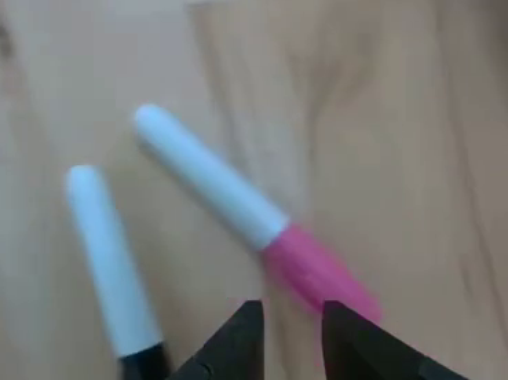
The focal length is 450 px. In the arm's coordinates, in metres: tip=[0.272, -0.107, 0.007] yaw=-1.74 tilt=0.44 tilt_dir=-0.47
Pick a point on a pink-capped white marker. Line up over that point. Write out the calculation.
Pink-capped white marker: at (298, 259)
Spot straight below the gripper: (275, 307)
Error right in the image ~ 0.005 m
Error up in the image ~ 0.013 m
Image right, in the arm's axes = (cos(yaw), sin(yaw)) = (cos(-1.74), sin(-1.74)) = (-0.168, -0.986)
Image up, in the arm's axes = (-sin(yaw), cos(yaw)) = (0.986, -0.168)
Move = error right * image right + error up * image up = 0.005 * (-0.168, -0.986) + 0.013 * (0.986, -0.168) = (0.012, -0.007) m
Goal = tip + move = (0.272, -0.107) + (0.012, -0.007) = (0.284, -0.114) m
Distance to move = sqrt(0.012**2 + (-0.007)**2) = 0.014 m
Lined up already (within 0.02 m)? 0.014 < 0.02, so yes
